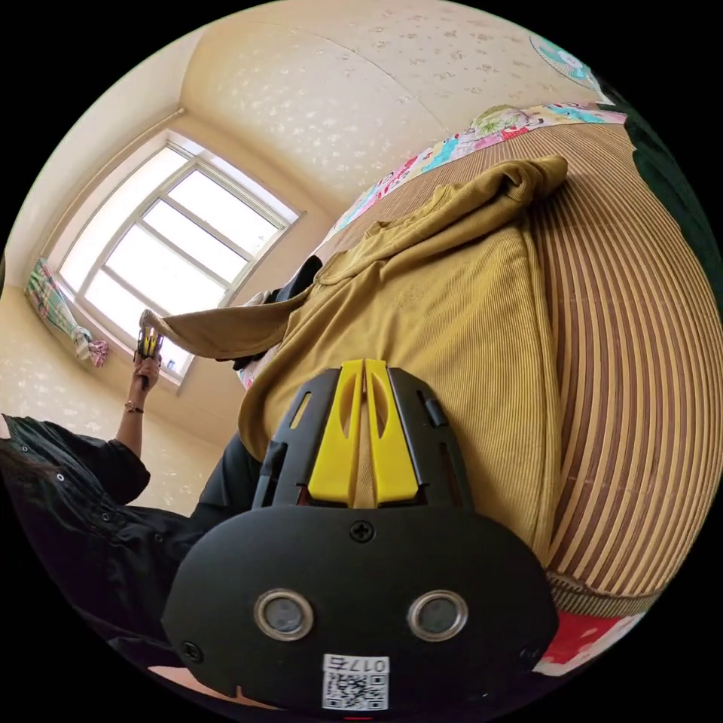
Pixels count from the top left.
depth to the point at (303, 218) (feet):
6
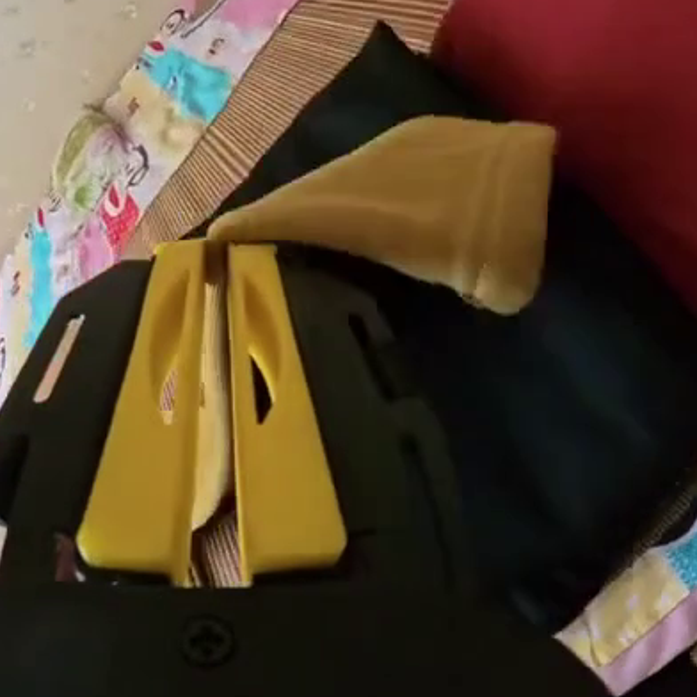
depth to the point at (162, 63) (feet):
4
